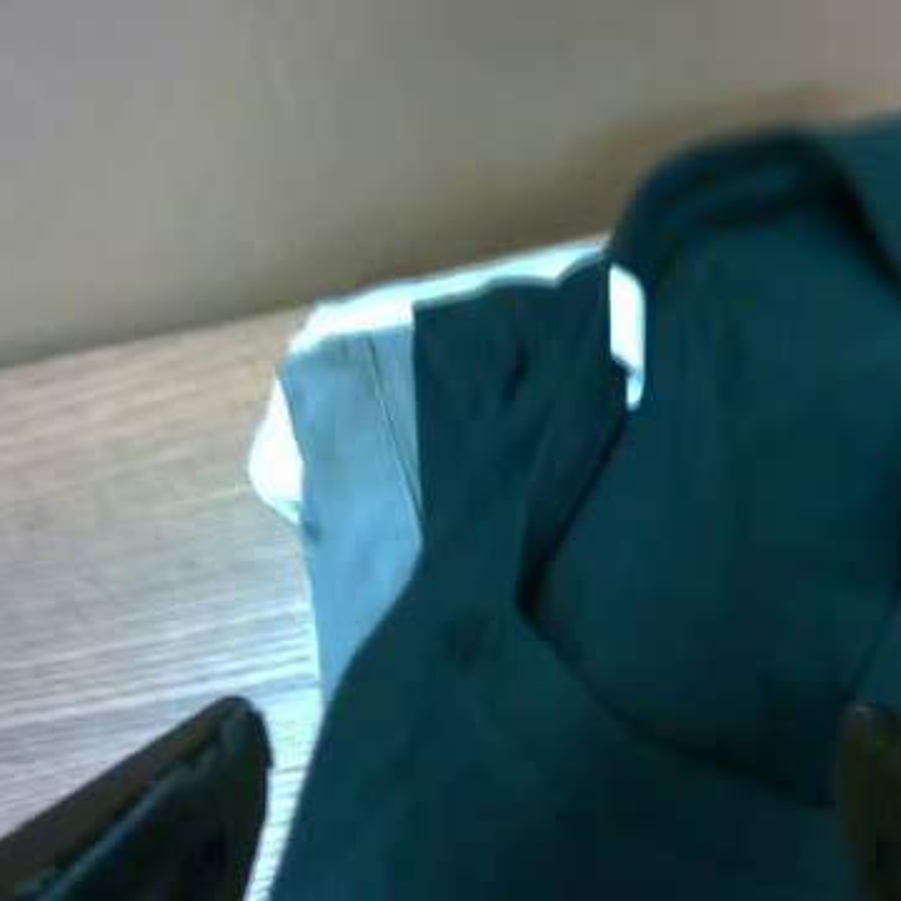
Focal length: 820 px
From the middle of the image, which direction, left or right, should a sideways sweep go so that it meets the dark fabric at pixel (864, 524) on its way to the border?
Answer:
right
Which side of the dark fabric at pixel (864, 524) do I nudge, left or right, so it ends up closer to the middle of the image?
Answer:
right
